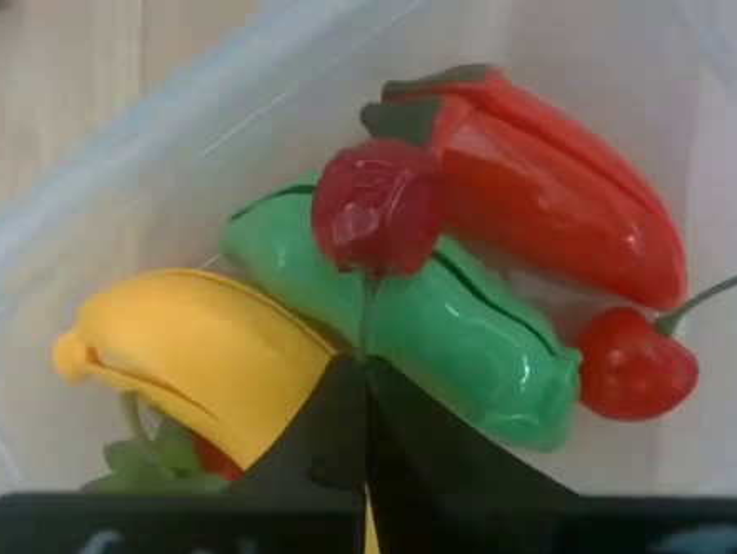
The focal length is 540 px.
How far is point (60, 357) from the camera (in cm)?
12.0
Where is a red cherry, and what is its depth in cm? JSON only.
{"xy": [377, 197], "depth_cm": 9.1}
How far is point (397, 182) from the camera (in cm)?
9.1
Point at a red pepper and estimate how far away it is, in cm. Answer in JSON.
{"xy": [549, 201], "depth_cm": 10.8}
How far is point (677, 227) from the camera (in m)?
0.134
